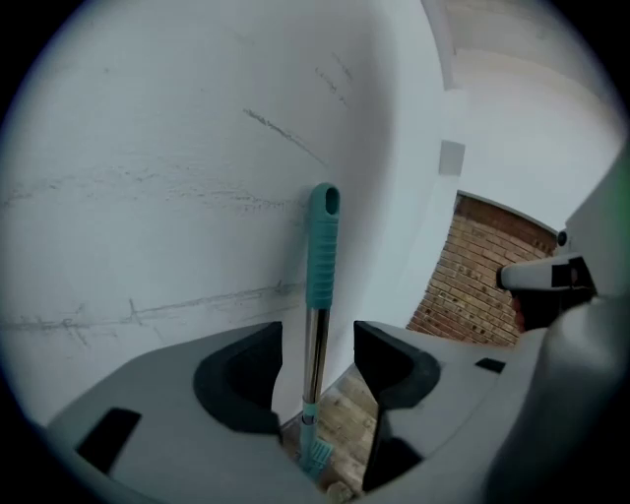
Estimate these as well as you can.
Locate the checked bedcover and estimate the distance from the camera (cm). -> No checked bedcover visible.
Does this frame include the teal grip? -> Yep.
